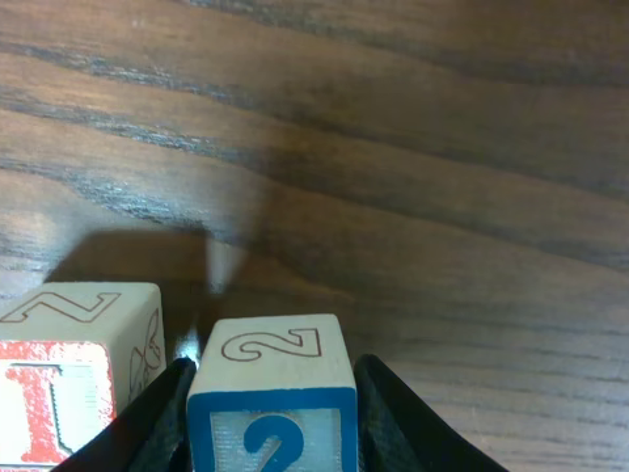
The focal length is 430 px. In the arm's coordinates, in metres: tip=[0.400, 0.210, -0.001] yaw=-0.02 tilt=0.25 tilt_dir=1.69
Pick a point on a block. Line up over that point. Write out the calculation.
Block: pixel (271, 401)
Where the gripper would land: (269, 390)
Error right in the picture ≈ 0.002 m
Error up in the picture ≈ 0.009 m, after correcting for the viewing angle (in raw pixels, the point is below the landing spot)
Picture right, in the arm's axes = (cos(yaw), sin(yaw)) = (cos(-0.02), sin(-0.02)) = (1.000, -0.020)
Picture up, in the arm's axes = (-sin(yaw), cos(yaw)) = (0.020, 1.000)
Move = error right · picture right + error up · picture up = 0.002 · (1.000, -0.020) + 0.009 · (0.020, 1.000) = (0.002, 0.009) m
Target = tip + move = (0.400, 0.210) + (0.002, 0.009) = (0.402, 0.219) m
Length of the move = √(0.002² + 0.009²) = 0.009 m
Lined up to begin with (within 0.02 m)? 0.009 < 0.02, so yes
